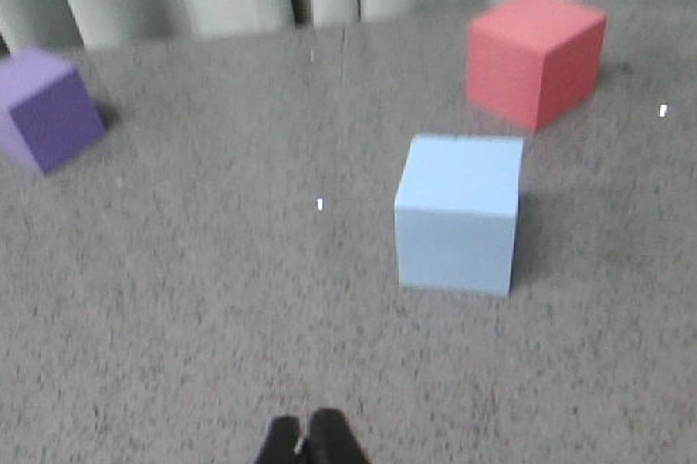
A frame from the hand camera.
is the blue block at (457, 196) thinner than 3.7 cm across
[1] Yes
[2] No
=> [2] No
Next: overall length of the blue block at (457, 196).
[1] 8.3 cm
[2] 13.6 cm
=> [1] 8.3 cm
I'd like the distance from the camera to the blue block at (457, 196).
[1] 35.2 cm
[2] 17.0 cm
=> [1] 35.2 cm
